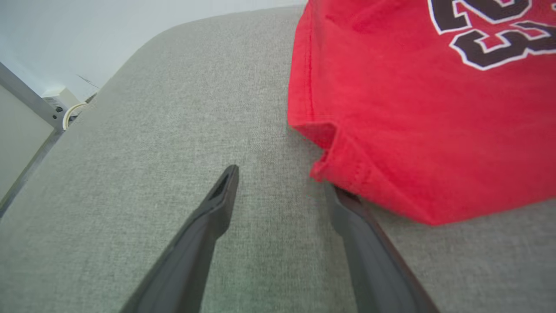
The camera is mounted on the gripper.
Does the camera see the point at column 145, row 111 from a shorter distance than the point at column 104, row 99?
yep
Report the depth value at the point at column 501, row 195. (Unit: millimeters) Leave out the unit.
95
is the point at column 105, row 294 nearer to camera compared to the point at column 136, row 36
yep
